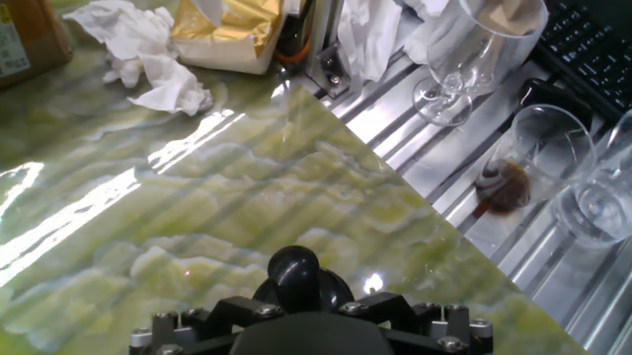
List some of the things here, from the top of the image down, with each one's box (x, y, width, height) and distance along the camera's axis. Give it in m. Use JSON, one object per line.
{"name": "cardboard box", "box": [0, 0, 72, 88], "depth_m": 0.397}
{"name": "black keyboard", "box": [533, 0, 99, 121], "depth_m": 0.517}
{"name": "crumpled white tissue", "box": [63, 0, 149, 115], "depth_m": 0.434}
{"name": "clear wine glass", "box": [413, 0, 135, 126], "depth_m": 0.374}
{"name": "crumpled white tissue", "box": [338, 0, 64, 91], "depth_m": 0.478}
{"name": "gold foil package", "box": [171, 0, 120, 74], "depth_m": 0.416}
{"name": "clear cup with brown liquid", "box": [475, 105, 121, 107], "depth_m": 0.461}

